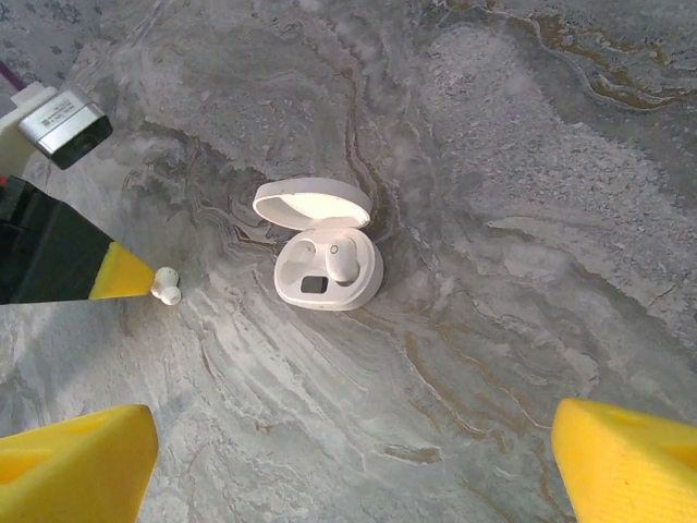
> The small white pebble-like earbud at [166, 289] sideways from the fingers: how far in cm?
left by 12.2
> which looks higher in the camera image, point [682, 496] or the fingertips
the fingertips
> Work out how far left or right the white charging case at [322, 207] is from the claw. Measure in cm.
left by 1.3
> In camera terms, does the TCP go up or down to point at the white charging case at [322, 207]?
up
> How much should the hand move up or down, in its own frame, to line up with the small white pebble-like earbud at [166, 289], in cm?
down by 6.4
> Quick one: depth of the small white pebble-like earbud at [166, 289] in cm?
28.0
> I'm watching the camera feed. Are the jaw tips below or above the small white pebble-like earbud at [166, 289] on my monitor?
below
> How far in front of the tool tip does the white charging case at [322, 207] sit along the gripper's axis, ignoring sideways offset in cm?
11.8
